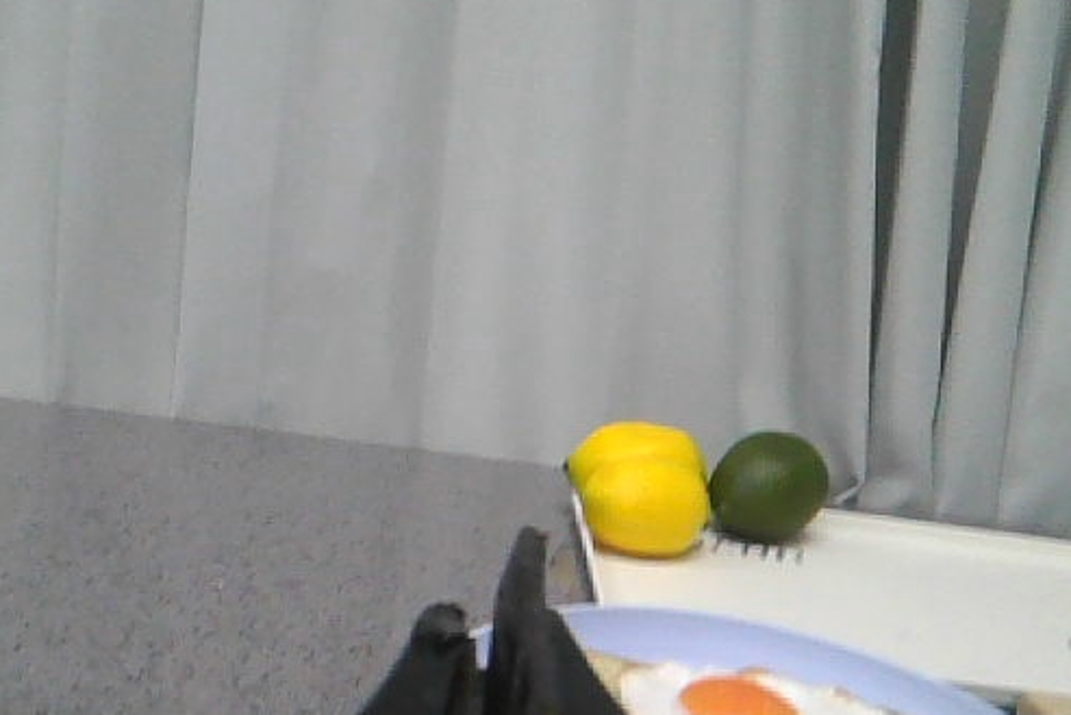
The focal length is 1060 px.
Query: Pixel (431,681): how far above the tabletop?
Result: 0.147 m
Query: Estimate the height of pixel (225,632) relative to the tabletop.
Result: 0.000 m
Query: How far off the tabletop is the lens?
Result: 0.191 m
